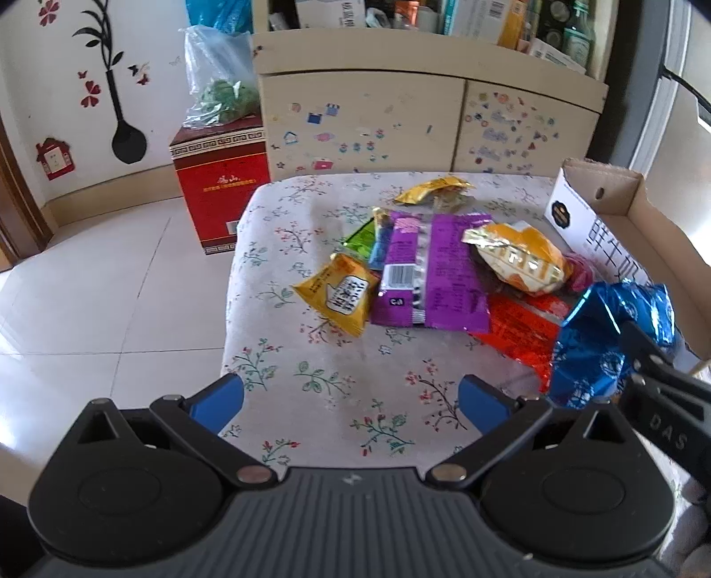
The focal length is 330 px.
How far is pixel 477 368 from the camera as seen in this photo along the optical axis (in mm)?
236

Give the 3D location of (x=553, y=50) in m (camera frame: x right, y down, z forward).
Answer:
(0.294, -0.360, 0.311)

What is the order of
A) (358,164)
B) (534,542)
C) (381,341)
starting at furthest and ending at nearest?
(358,164) > (381,341) > (534,542)

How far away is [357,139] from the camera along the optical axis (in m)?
0.407

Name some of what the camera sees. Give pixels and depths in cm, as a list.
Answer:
- yellow packet (340, 296): 26.8 cm

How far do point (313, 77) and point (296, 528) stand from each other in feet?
1.391

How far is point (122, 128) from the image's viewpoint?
704 mm

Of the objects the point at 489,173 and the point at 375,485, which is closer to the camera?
the point at 375,485

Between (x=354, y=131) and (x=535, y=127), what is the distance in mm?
279

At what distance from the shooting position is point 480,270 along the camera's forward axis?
238 millimetres

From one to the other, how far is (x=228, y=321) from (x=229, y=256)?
19.79 inches

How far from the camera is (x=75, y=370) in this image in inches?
20.54

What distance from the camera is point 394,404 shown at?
0.722 feet

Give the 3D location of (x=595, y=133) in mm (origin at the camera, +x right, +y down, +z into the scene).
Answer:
(475, -321, 454)

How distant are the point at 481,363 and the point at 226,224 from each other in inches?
24.38

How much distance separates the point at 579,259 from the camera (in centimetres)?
27.3

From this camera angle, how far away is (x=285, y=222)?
35.7 cm

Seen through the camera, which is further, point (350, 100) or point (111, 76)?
point (111, 76)
